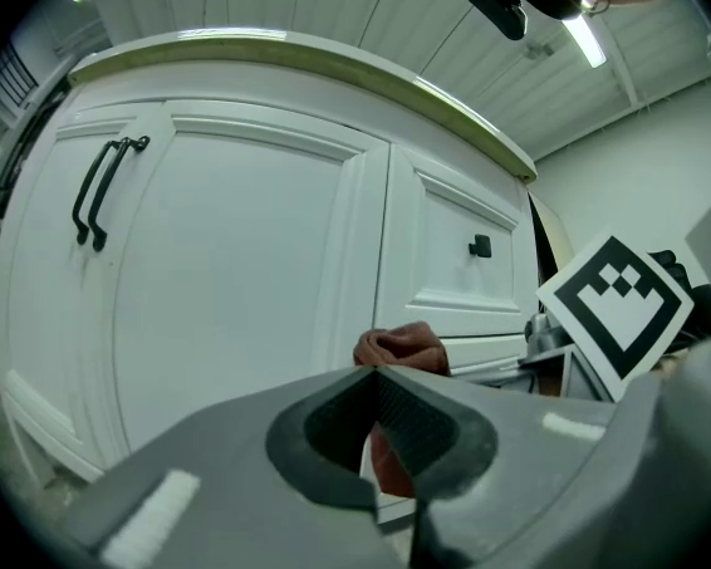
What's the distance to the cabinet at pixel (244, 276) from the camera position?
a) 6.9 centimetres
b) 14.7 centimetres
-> b) 14.7 centimetres
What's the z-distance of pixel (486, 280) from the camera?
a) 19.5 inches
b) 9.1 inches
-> b) 9.1 inches
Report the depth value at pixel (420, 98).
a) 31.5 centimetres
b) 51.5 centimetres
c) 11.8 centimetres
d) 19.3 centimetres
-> d) 19.3 centimetres
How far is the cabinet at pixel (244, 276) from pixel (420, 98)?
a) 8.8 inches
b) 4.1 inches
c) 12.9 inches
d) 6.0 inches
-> c) 12.9 inches
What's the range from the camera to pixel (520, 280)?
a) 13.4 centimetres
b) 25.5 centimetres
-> b) 25.5 centimetres
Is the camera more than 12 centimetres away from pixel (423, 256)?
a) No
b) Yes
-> b) Yes
